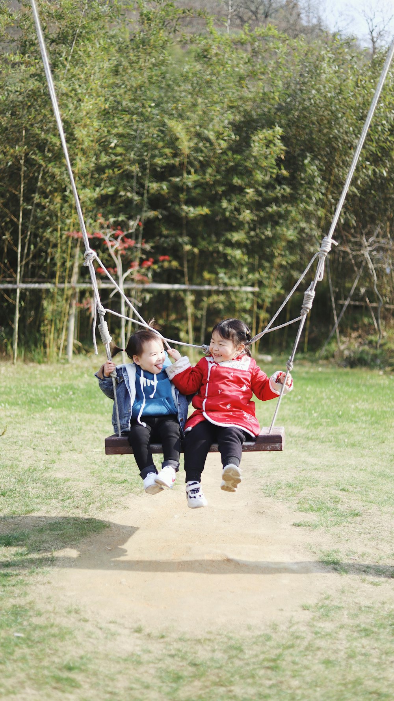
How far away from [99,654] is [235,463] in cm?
90

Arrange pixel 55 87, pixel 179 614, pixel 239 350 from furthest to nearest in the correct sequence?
pixel 55 87
pixel 239 350
pixel 179 614

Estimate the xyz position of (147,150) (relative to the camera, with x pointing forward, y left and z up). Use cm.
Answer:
(780, 56, 229)

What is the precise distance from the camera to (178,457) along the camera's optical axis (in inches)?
110

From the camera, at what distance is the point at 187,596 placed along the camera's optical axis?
2.37 meters

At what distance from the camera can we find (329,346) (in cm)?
913

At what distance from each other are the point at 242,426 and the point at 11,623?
1160 mm

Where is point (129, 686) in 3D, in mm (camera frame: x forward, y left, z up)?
(1817, 179, -895)

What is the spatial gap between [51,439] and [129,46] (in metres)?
4.96

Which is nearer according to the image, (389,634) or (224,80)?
(389,634)

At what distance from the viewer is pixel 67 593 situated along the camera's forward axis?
2.39 metres

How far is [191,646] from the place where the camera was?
2.03 meters

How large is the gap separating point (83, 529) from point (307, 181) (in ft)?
20.5

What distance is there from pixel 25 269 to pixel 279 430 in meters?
5.76

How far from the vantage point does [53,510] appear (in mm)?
3328

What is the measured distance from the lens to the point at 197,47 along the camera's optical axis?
7902 millimetres

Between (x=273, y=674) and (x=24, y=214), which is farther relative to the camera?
(x=24, y=214)

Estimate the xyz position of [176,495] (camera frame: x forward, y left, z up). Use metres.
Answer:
(3.62, 0.11, -0.77)

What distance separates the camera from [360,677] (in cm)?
187

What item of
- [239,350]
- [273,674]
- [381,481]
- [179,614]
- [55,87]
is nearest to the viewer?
[273,674]

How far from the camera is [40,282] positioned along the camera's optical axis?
7.77 m

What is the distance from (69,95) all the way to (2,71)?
0.81m
